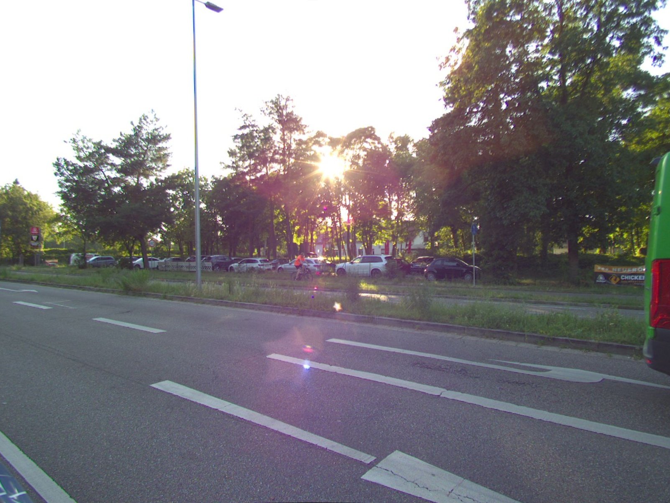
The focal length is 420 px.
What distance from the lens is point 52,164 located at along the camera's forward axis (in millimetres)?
34529

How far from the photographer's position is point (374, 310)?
911 cm

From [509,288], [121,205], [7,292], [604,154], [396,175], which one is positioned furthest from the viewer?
[396,175]

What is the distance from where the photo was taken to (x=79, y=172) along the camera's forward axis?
119 feet

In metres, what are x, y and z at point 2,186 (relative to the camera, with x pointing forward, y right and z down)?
(65.89, -54.52, -10.32)

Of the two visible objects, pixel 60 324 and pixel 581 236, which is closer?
pixel 60 324

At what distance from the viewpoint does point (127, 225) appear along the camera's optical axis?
122 feet

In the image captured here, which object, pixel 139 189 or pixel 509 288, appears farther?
pixel 139 189

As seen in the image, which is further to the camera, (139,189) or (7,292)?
(139,189)

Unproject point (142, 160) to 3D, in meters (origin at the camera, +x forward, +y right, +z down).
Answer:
(40.62, -19.19, -8.79)

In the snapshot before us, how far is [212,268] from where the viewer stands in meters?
39.5

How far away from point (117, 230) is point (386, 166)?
2992 cm

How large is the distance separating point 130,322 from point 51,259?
234 feet

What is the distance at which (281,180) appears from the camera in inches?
1863

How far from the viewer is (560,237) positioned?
884 inches

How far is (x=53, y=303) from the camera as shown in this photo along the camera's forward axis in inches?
515

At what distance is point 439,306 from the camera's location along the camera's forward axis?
8.74 metres

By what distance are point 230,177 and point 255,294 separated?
4708 centimetres

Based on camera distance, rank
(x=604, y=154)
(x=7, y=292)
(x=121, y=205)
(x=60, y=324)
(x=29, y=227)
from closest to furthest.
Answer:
(x=60, y=324) < (x=7, y=292) < (x=604, y=154) < (x=121, y=205) < (x=29, y=227)

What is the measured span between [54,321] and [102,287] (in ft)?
27.1

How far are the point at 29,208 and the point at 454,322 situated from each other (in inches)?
3030

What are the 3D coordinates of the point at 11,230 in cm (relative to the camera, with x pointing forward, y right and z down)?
(6185, -4979, -311)

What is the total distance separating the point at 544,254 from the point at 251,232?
38.2m
